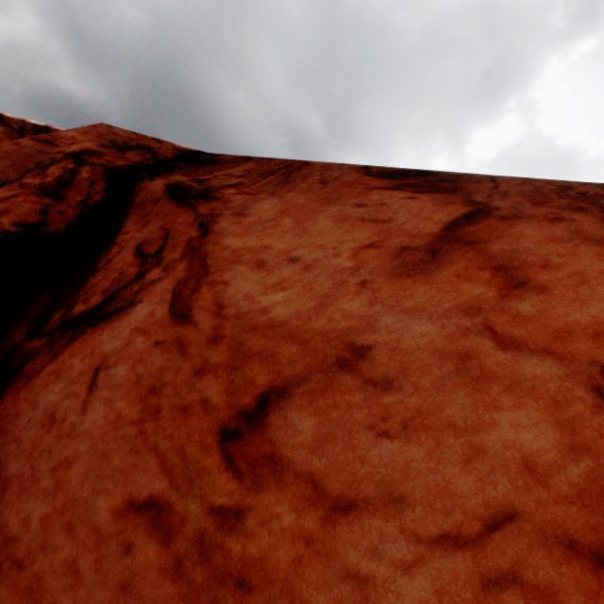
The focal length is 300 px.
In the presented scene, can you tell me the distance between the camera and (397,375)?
2414 millimetres

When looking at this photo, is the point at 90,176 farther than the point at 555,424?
Yes

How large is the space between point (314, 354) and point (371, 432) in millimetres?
773

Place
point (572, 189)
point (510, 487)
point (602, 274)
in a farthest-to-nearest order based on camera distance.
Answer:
point (572, 189), point (602, 274), point (510, 487)

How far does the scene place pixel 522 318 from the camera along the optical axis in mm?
2535

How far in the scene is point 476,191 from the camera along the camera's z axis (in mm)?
3686

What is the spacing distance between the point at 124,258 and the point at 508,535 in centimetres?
502

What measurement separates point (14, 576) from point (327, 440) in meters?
2.77

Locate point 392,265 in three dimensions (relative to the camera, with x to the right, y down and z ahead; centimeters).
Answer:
(93, -37, 311)

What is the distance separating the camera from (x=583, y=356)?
228cm

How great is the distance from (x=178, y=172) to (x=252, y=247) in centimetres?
250

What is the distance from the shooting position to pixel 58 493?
2.69 meters

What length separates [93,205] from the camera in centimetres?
470

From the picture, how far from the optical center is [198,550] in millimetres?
2092

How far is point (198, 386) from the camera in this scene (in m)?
2.79

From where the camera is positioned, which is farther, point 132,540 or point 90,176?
point 90,176

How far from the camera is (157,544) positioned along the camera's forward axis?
2201 mm

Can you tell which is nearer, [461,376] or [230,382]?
[461,376]

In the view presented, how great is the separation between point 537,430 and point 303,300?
205cm

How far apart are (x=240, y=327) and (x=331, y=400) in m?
1.16

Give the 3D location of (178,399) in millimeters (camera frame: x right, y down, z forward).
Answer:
(-1135, 900, 2783)

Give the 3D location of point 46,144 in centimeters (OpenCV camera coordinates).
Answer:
(-425, -261, 502)

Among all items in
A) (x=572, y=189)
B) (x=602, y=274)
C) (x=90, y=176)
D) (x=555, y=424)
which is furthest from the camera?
(x=90, y=176)
